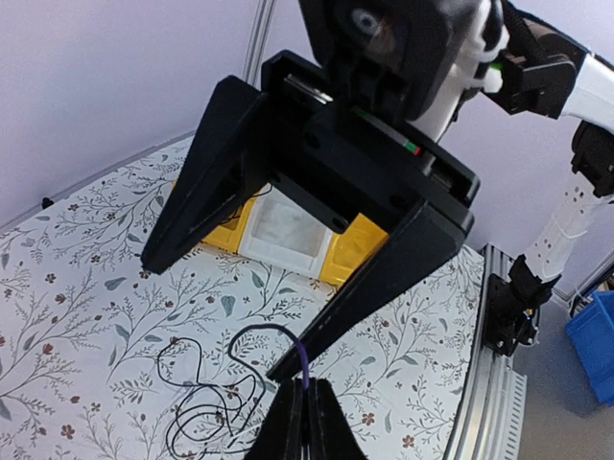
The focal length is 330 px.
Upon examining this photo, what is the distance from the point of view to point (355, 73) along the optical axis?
0.273ft

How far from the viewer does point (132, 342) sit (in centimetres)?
34.0

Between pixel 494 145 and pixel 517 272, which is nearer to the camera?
pixel 517 272

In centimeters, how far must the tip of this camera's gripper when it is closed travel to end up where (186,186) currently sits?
8.0

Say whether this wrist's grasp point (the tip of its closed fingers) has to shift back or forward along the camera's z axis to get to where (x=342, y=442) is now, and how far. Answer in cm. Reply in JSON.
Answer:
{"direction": "back", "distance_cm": 3.4}

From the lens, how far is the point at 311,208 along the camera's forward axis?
158 millimetres

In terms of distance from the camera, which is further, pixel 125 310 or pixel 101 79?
pixel 101 79

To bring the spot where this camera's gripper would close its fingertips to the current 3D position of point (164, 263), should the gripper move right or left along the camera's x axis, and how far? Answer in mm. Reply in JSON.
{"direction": "left", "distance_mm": 53}

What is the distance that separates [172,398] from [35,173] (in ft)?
1.402

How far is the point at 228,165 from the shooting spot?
11.7 cm

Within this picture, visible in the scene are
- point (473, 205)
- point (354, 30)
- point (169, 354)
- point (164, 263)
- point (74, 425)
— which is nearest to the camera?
point (354, 30)

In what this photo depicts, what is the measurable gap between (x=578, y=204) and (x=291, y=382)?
1.448 feet

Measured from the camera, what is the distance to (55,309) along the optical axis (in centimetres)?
32.8

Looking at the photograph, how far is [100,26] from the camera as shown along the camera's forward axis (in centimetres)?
37.9

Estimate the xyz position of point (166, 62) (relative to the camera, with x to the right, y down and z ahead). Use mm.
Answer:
(-270, -320, 550)

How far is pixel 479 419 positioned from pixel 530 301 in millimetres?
219

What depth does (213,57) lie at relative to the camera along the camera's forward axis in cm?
65.8

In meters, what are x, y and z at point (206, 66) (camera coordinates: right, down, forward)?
(-0.219, -0.358, 0.655)

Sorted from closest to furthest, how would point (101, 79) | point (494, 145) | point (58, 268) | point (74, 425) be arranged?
point (74, 425) → point (58, 268) → point (101, 79) → point (494, 145)

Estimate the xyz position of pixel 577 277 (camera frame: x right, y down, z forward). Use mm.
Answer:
(698, 133, 629)

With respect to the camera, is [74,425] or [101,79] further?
[101,79]

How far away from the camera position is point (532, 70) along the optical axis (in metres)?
0.133

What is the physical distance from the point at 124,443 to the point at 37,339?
16.8 cm

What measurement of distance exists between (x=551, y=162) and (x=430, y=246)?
678 millimetres

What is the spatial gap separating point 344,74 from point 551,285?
1.776ft

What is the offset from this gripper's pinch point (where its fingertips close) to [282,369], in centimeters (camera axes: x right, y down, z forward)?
(-0.8, -0.2, 1.2)

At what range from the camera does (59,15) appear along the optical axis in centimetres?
30.8
